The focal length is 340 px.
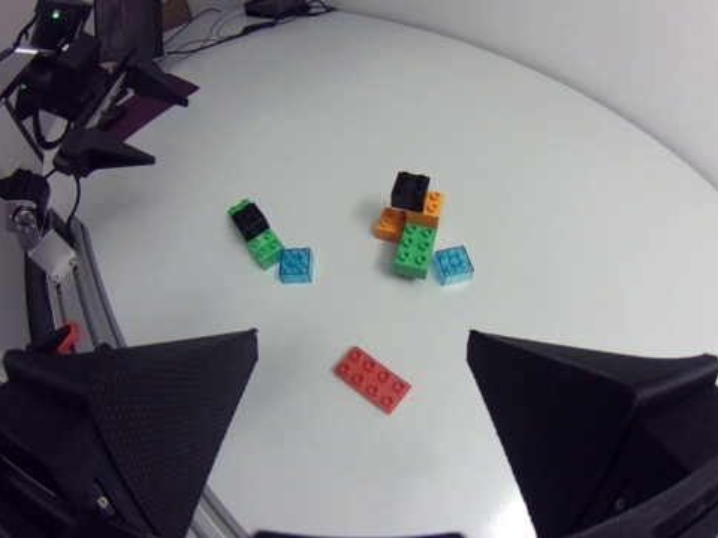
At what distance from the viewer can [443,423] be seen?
0.27m

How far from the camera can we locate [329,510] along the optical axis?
23.5 cm

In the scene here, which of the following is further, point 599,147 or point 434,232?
point 599,147

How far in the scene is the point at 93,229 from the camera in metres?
0.43

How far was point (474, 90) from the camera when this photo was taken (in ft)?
1.73

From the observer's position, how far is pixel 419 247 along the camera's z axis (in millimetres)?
315

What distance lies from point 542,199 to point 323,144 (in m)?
0.31

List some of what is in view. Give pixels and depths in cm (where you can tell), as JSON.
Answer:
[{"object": "flat red brick", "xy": [373, 378], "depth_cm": 28.5}, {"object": "clear blue brick", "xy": [296, 265]}]

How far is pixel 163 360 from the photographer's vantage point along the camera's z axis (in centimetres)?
6.2

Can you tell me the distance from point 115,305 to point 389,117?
479mm

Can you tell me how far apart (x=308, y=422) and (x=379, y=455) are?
68mm

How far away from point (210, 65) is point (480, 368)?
93.0 centimetres

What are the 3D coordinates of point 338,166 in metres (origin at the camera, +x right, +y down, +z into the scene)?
(-0.027, -0.136, 0.439)

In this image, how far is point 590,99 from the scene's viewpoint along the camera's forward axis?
0.52m

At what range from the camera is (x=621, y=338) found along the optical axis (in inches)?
11.11

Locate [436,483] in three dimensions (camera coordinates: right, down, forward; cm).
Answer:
(6.3, 18.2, 24.1)

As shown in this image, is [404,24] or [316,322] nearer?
[316,322]

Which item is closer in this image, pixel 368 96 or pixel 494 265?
pixel 494 265
